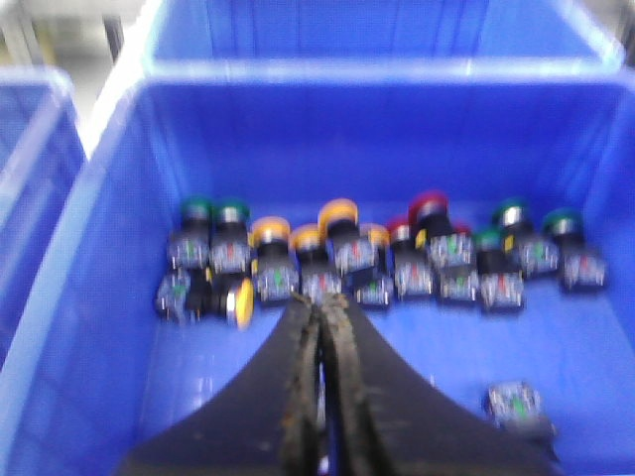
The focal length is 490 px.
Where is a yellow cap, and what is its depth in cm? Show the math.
Pixel: (342, 208)
Endpoints: (318, 224), (356, 206)
Apparent size = sqrt((356 - 318)**2 + (224 - 206)**2) = 42 px
Real size ~ 3.8 cm
Distance = focal length * real size / apparent size = 490 * 3.8 / 42 = 44.3 cm
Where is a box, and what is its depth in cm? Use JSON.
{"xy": [199, 34], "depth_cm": 59.8}
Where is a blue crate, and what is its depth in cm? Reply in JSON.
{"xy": [41, 148], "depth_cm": 33.3}
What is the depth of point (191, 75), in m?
0.392
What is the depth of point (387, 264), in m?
0.445
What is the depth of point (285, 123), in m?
0.423
